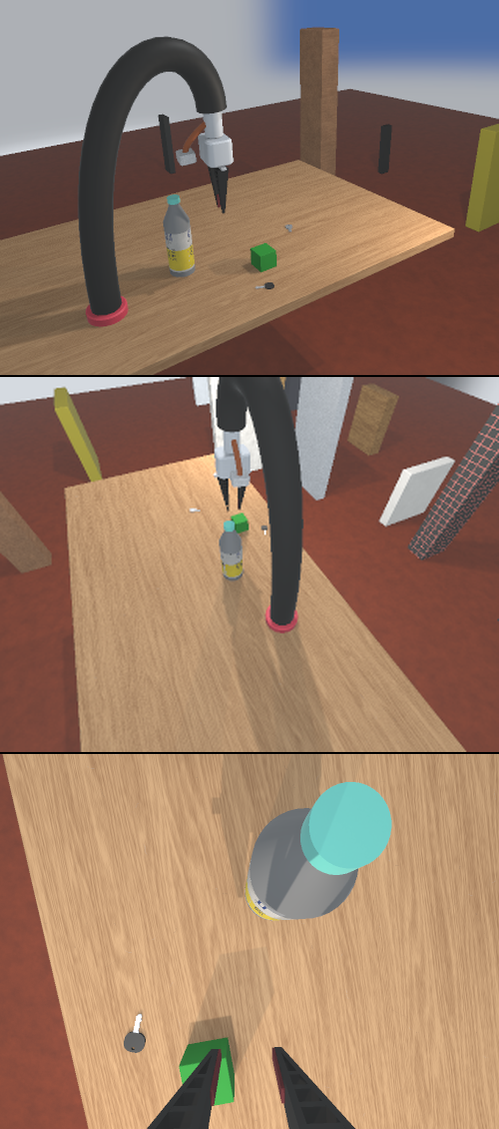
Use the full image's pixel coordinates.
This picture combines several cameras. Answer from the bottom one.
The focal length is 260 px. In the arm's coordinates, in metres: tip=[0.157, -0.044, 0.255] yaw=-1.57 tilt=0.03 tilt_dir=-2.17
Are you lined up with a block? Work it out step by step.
Block: pixel (224, 1078)
Spot straight below the gripper: (241, 984)
Error right in the picture: about -0.020 m
Error up in the picture: about -0.085 m
Picture right, in the arm's axes = (cos(yaw), sin(yaw)) = (cos(-1.57), sin(-1.57)) = (0.001, -1.000)
Picture up, in the arm's axes = (-sin(yaw), cos(yaw)) = (1.000, 0.001)
Move = error right * picture right + error up * picture up = -0.020 * (0.001, -1.000) + (-0.085) * (1.000, 0.001) = (-0.085, 0.020) m
New position = tip + move = (0.157, -0.044) + (-0.085, 0.020) = (0.072, -0.024) m
Length of the move = sqrt((-0.085)^2 + 0.020^2) = 0.087 m
Lined up (within 0.02 m)? 0.087 >= 0.02, so no
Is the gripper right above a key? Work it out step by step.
Key: pixel (135, 1038)
Spot straight below the gripper: (241, 984)
Error right in the picture: about -0.125 m
Error up in the picture: about -0.059 m
Picture right, in the arm's axes = (cos(yaw), sin(yaw)) = (cos(-1.57), sin(-1.57)) = (0.001, -1.000)
Picture up, in the arm's axes = (-sin(yaw), cos(yaw)) = (1.000, 0.001)
Move = error right * picture right + error up * picture up = -0.125 * (0.001, -1.000) + (-0.059) * (1.000, 0.001) = (-0.059, 0.125) m
New position = tip + move = (0.157, -0.044) + (-0.059, 0.125) = (0.098, 0.081) m
Length of the move = sqrt((-0.059)^2 + 0.125^2) = 0.138 m
Lined up (within 0.02 m)? 0.138 >= 0.02, so no
